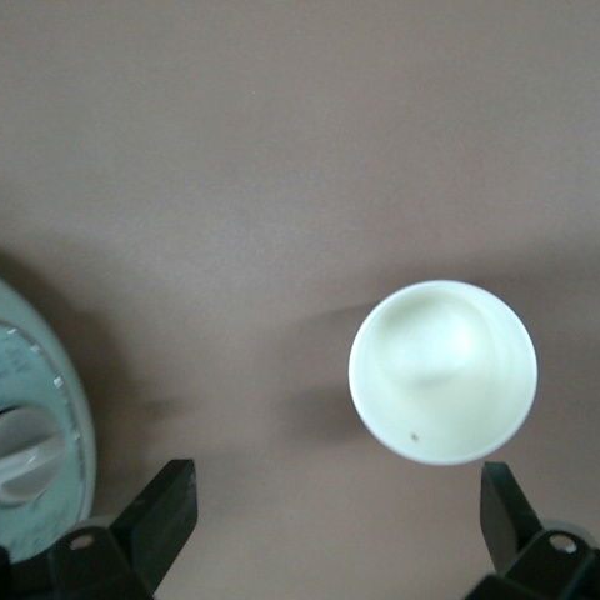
**Question:** how much do we shift the wrist sideways to center the fingers on the grey-green pot located at (16, 438)
[centimeters] Tell me briefly.
**Answer:** 13.6 cm to the left or so.

**Question:** depth of the grey-green pot located at (16, 438)
[centimeters] Answer in a sentence.
**Answer:** The camera is 20.0 cm from the grey-green pot located at (16, 438).

